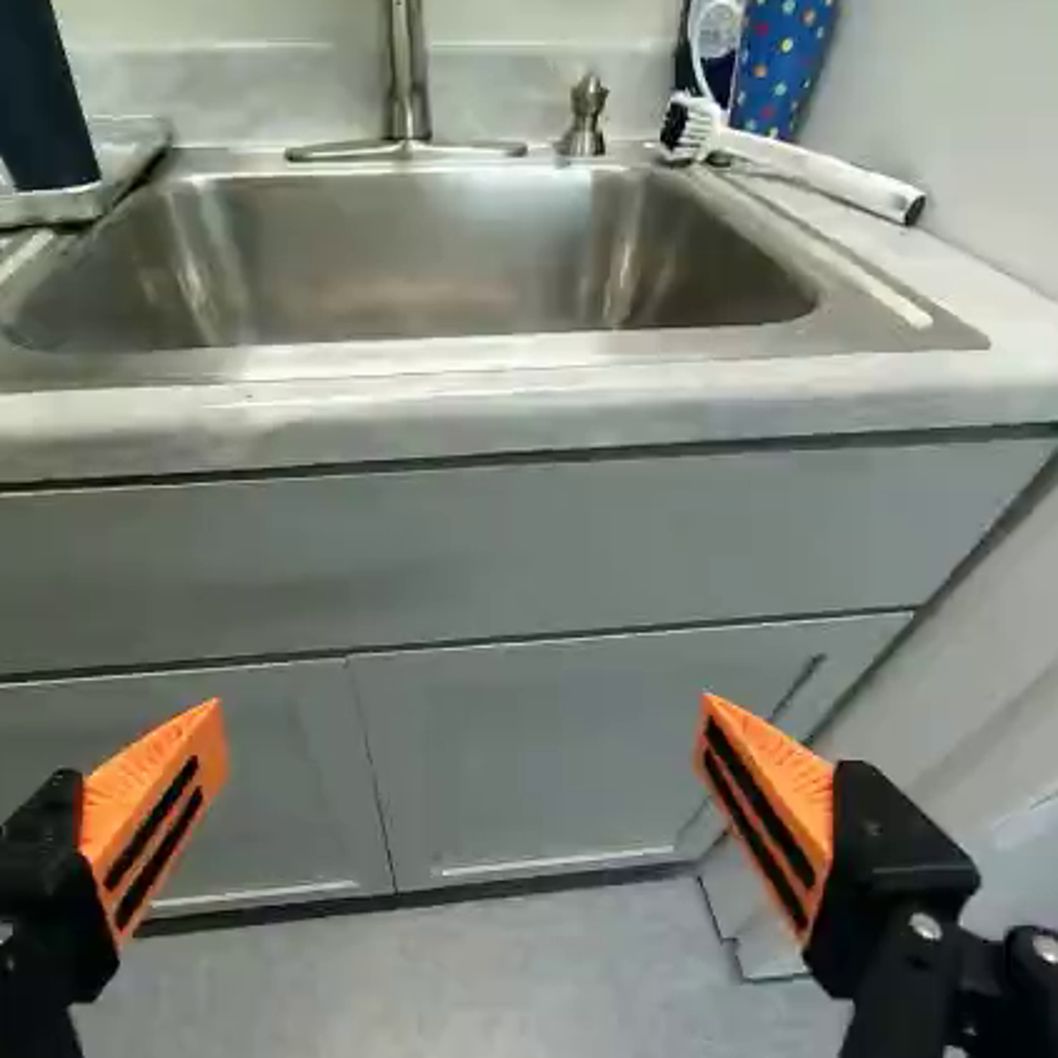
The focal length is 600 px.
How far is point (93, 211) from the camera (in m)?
0.473
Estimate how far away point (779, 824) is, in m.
0.133
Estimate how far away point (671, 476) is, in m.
0.345
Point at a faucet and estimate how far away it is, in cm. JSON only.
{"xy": [408, 111], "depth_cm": 60.9}
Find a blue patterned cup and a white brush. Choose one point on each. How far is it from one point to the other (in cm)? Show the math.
Blue patterned cup: pixel (791, 16), depth ≈ 54.6 cm
White brush: pixel (696, 131), depth ≈ 59.1 cm
Gap across the image ≈ 11.0 cm
Depth gap = 59.1 − 54.6 = 4.5 cm
Total distance = √(gap across the image² + depth gap²) = √(11.0² + 4.5²) = 11.9 cm
